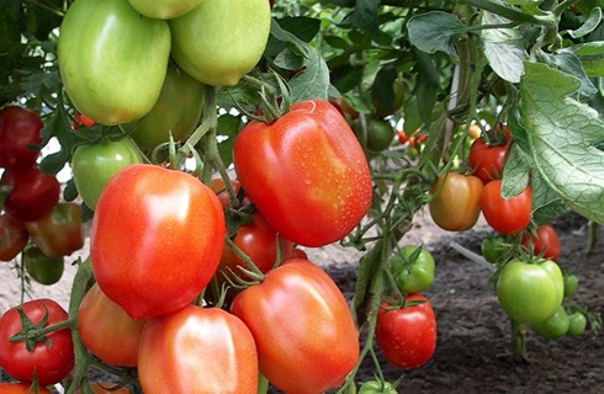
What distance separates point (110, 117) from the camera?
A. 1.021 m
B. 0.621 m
B
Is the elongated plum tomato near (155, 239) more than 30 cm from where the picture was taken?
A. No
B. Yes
B
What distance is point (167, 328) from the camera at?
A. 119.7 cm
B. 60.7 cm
B
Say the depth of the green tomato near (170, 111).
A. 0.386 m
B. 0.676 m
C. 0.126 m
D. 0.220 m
B
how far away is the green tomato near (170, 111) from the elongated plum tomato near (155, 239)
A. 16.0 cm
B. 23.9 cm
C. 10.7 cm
C
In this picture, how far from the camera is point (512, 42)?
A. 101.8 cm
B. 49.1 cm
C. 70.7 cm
C
